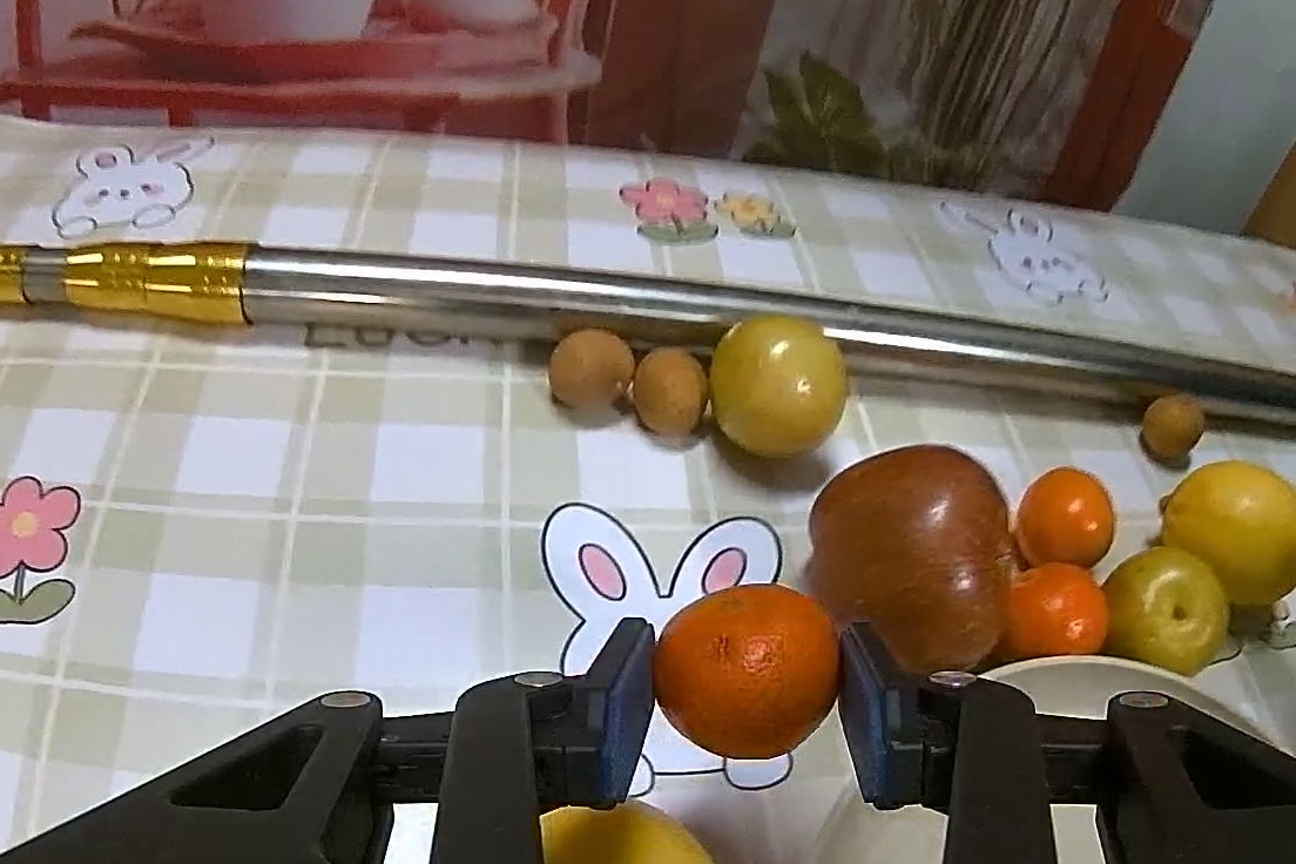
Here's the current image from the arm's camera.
Suppose the image is rotated 180 degrees. Which of the mandarin at column 748, row 673 or the steel pole at column 877, row 332 would end up nearer the bottom edge? -> the steel pole
Imagine walking toward the camera from a point far beyond both objects along its line of sight. Which would you reach first, the steel pole at column 877, row 332 or the red apple at column 918, row 549? -> the steel pole
A rope from the camera is just long enough to reach the red apple at column 918, row 549. Would it reach the steel pole at column 877, row 332 too? -> no
Which side of the image, right or left, is nearer to the red apple at column 918, row 549? -> right
